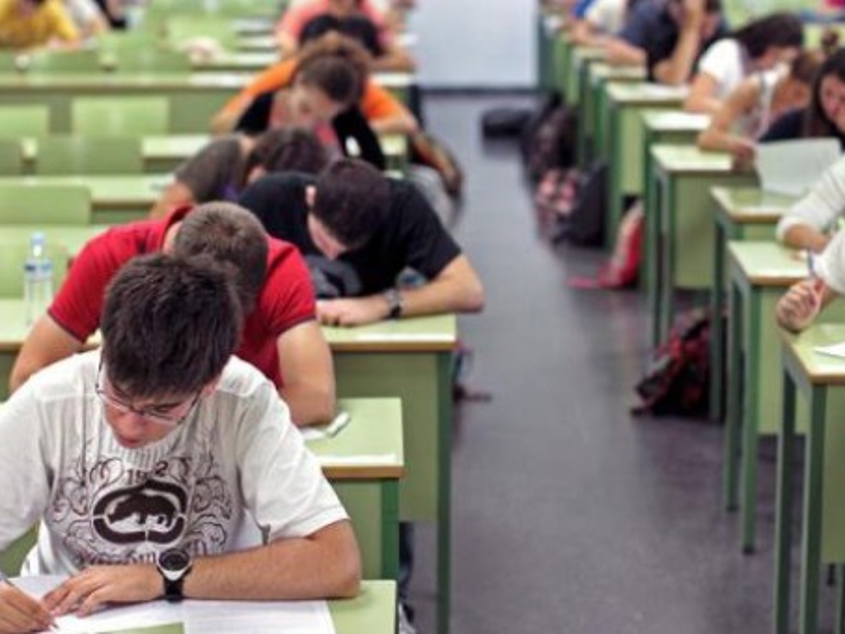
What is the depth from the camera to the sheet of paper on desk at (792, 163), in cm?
661.3
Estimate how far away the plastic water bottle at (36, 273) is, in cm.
524.2
